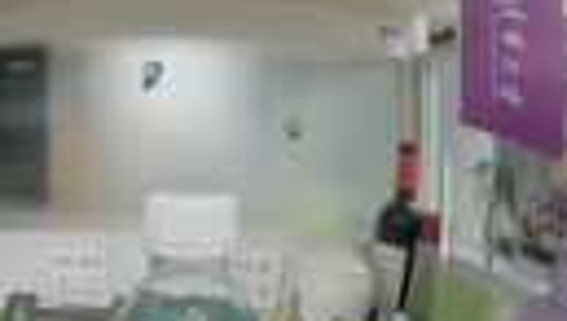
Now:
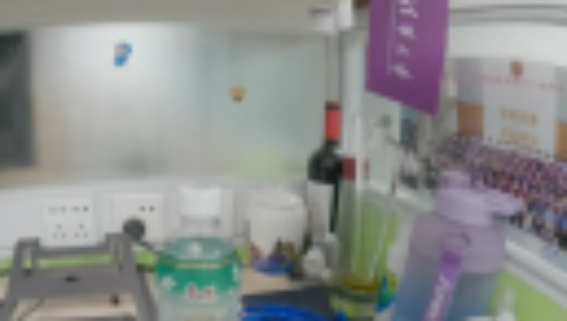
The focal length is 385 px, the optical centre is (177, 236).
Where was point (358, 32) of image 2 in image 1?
[436, 59]
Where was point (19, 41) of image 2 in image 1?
[32, 56]
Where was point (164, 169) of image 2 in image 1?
hidden
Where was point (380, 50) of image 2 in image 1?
[480, 67]
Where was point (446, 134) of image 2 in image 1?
[554, 185]
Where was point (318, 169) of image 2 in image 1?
[389, 227]
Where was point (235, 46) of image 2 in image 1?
[290, 70]
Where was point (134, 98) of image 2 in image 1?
[164, 130]
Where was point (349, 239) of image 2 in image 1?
out of view
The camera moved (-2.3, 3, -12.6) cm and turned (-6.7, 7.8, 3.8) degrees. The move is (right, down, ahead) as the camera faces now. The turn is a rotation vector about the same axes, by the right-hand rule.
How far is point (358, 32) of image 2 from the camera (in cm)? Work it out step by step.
Same point in image 1: (436, 59)
Lens distortion: too large to triangulate
Estimated depth ≈ 52.7 cm
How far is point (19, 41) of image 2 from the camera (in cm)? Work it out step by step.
Same point in image 1: (32, 56)
Lens distortion: too large to triangulate
Estimated depth ≈ 52.4 cm
